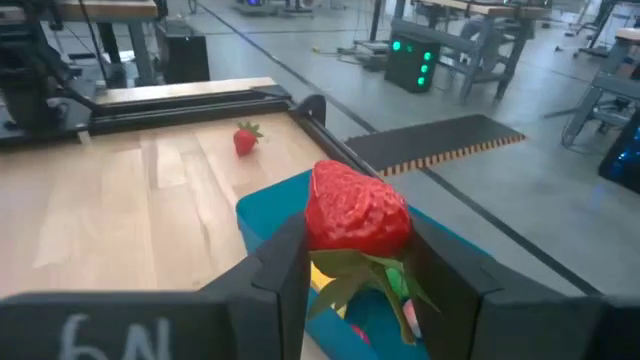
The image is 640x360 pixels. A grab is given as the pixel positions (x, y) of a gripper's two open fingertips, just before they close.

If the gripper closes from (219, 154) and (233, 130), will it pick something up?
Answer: No

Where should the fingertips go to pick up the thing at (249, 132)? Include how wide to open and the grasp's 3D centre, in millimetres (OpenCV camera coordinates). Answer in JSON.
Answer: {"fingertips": [[228, 140], [263, 148]], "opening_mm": 56, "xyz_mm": [-106, -49, 472]}

